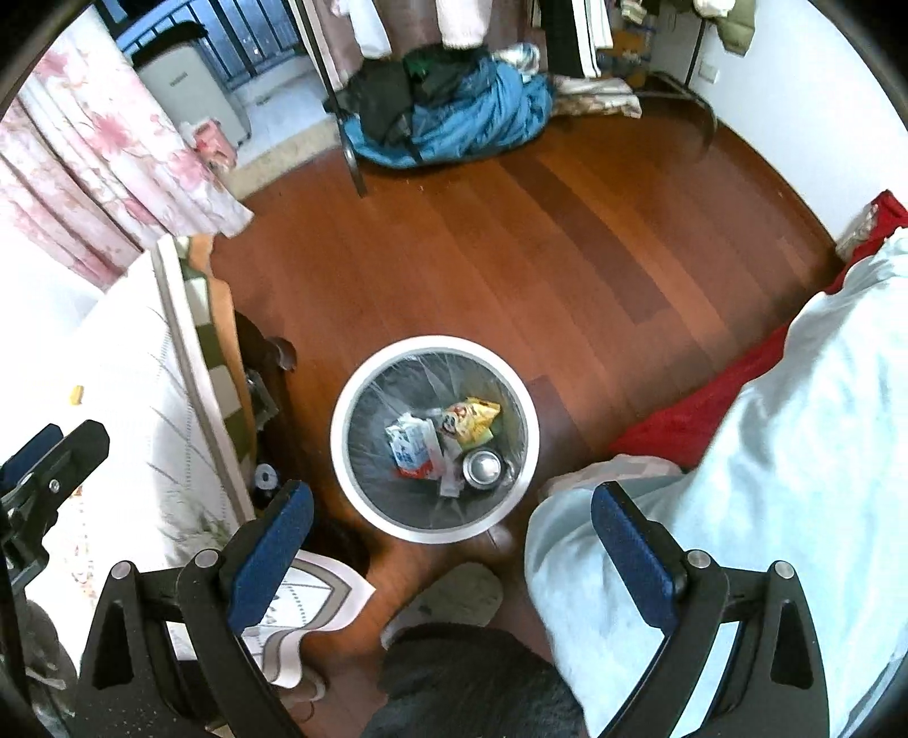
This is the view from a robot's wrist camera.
[request] Could you tell me the width of the trash bin located at (x=417, y=375), in cm? Digits only.
[reply] 25.0
[request] Find the depth of the trash bin located at (x=417, y=375). I need it in cm. Digits only.
[reply] 49.0
